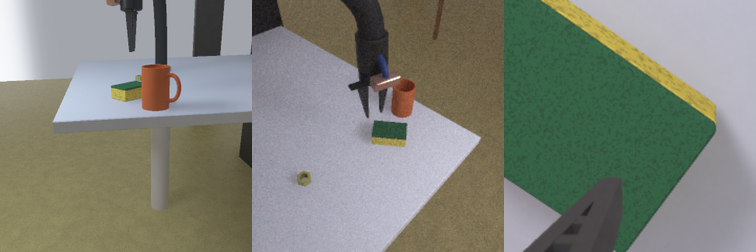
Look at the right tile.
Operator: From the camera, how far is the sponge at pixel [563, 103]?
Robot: ~225 millimeters
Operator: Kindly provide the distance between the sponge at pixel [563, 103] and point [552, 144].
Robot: ~17 millimeters
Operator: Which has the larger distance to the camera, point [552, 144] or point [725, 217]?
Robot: point [725, 217]
